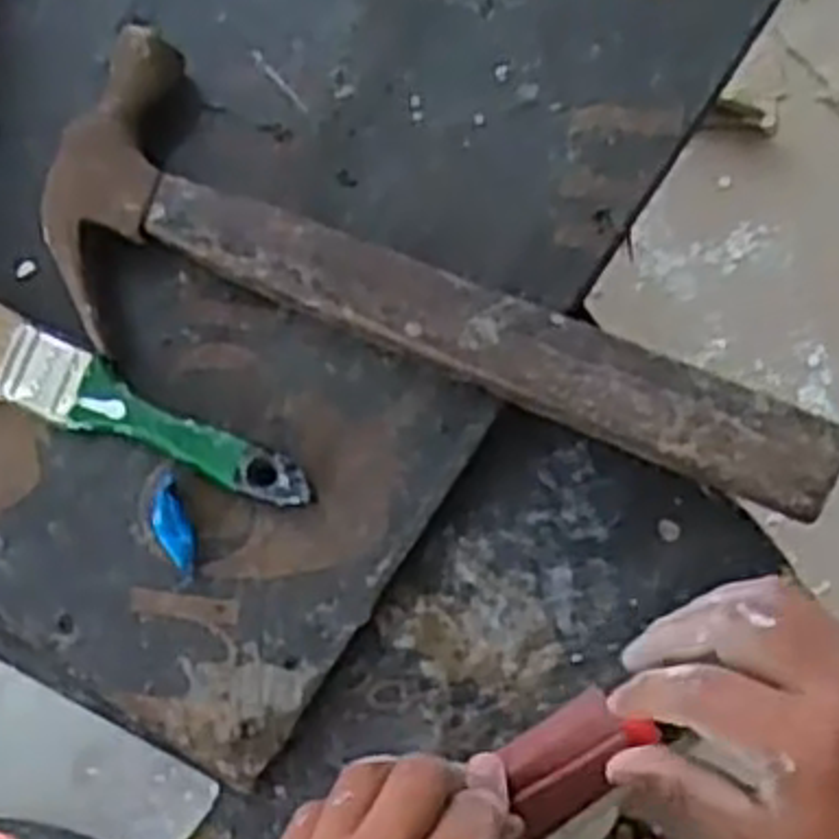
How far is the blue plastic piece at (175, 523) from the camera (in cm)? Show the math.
Edges: (157, 479), (192, 572)
Physical size ≈ 4.1 cm
Size in the image = √((192 − 157)² + (572 − 479)²) = 99 px
Focal length ≈ 1370 px
Distance = focal length × physical size ÷ size in the image = 1370 × 4.1 ÷ 99 = 56.7 cm
